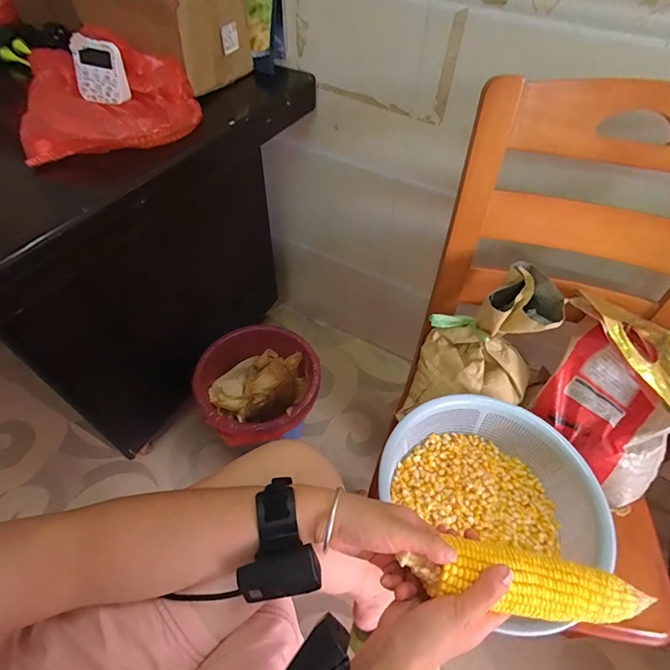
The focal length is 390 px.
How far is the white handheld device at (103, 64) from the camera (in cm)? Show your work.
Edges: (93, 38), (108, 105)
Real size ≈ 10.3 cm
Apparent size = sqrt((108 - 93)^2 + (105 - 38)^2) = 69 px
Distance from the camera = focal length * real size / apparent size = 390 * 10.3 / 69 = 58.2 cm
